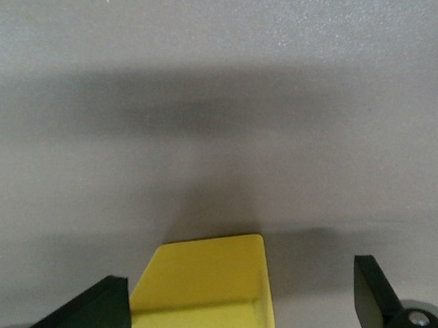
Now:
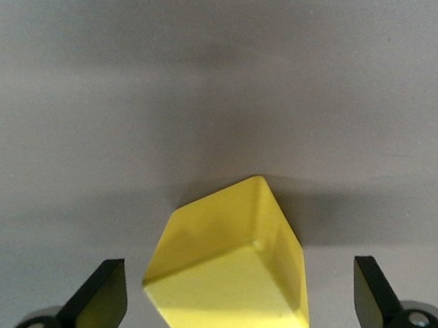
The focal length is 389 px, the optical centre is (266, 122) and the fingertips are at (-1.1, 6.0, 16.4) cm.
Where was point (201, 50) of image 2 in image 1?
[193, 126]
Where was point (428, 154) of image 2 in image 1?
[417, 216]
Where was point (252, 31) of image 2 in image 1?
[240, 106]
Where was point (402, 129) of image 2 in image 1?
[389, 194]
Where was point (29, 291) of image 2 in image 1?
out of view
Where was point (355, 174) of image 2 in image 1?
[344, 230]
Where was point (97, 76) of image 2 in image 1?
[92, 153]
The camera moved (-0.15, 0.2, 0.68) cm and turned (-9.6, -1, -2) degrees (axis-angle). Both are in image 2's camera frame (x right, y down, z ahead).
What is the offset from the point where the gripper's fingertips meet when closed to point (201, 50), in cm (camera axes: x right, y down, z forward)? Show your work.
Same point in image 1: (193, 126)
Lens distortion: small
Corrected for the turn = (193, 126) rotated by (9.6, 1, 2) degrees = (200, 58)
Parallax in y = 58 - 50 = 8 px, too small to triangulate
Depth by eye: about 16.0 cm
Right of the camera = (x - centre x) * depth / focal length = (201 - 266) * 16.0 / 389 = -2.7 cm
Down from the camera = (y - centre y) * depth / focal length = (50 - 122) * 16.0 / 389 = -3.0 cm
From the fingertips = (right, down, depth) - fingertips = (-2.7, -3.0, 16.0) - (-1.1, 6.0, 16.4) = (-1.6, -9.0, -0.4) cm
Would closing now pinch that exact spot? no
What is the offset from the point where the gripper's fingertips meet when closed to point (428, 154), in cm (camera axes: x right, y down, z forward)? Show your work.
Same point in image 1: (417, 216)
Lens distortion: small
Corrected for the turn = (417, 216) rotated by (9.6, 1, 2) degrees = (419, 155)
Parallax in x = 419 - 428 = -9 px, too small to triangulate
Depth by eye: about 17.3 cm
Right of the camera = (x - centre x) * depth / focal length = (428 - 266) * 17.3 / 389 = 7.2 cm
Down from the camera = (y - centre y) * depth / focal length = (154 - 122) * 17.3 / 389 = 1.4 cm
From the fingertips = (right, down, depth) - fingertips = (7.2, 1.4, 17.3) - (-1.1, 6.0, 16.4) = (8.3, -4.6, 0.9) cm
Would closing now pinch that exact spot? no
